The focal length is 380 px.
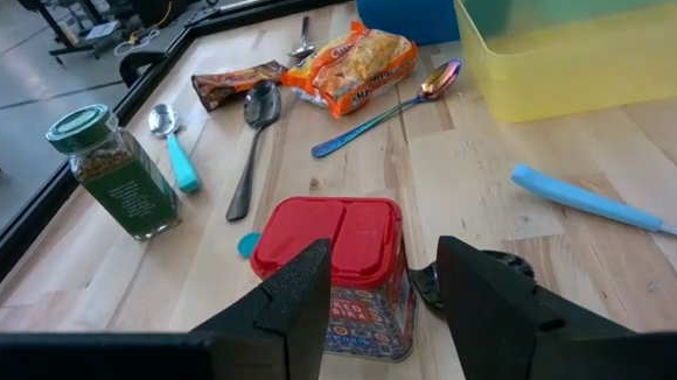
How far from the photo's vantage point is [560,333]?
5.5 cm

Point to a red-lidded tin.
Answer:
[341,264]

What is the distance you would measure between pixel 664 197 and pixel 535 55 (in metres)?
0.126

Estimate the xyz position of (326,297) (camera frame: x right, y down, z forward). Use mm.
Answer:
(-3, 26, 93)

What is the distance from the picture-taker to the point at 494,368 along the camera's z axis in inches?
2.80

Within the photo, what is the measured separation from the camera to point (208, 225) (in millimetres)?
320

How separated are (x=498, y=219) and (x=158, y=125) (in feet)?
1.299

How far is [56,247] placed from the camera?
0.349 metres

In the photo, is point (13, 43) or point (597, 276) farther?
point (13, 43)

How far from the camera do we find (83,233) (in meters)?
0.354

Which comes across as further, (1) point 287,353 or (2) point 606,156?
(2) point 606,156

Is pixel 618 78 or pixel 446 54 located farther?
pixel 446 54

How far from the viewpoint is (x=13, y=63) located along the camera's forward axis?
4507 millimetres

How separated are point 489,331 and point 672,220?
0.737 ft

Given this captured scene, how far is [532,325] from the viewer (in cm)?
5.9

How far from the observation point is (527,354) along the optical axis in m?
0.060

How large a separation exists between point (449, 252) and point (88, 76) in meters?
4.456

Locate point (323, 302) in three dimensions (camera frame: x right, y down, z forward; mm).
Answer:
(-3, 26, 89)
